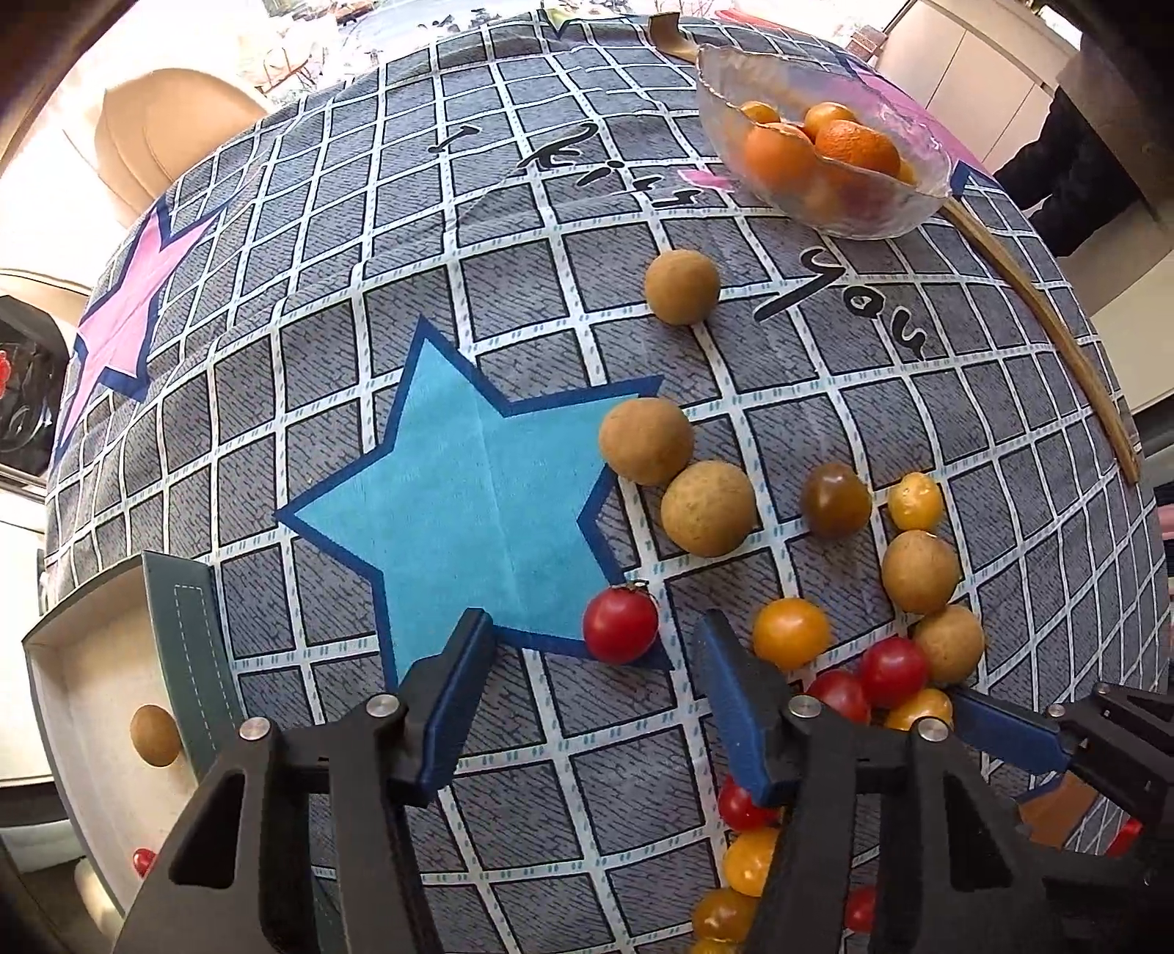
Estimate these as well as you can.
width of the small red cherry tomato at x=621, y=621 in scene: 0.8 in
